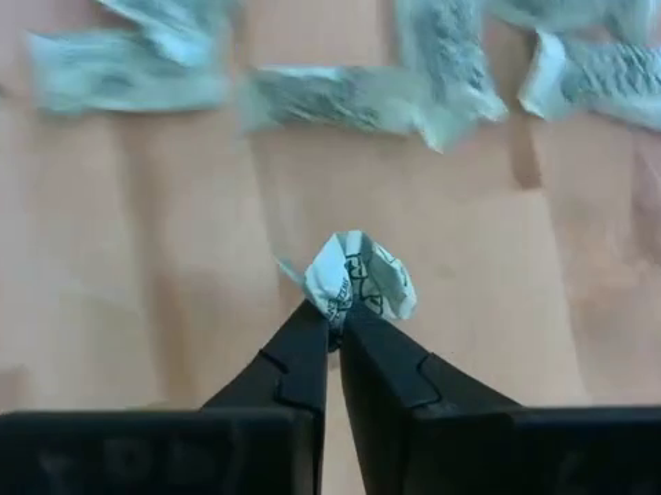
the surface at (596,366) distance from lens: 14.7 centimeters
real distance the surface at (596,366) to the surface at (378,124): 10.3 centimeters
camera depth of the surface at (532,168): 14.6 centimeters
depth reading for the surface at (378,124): 13.7 centimeters
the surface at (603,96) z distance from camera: 14.0 centimeters
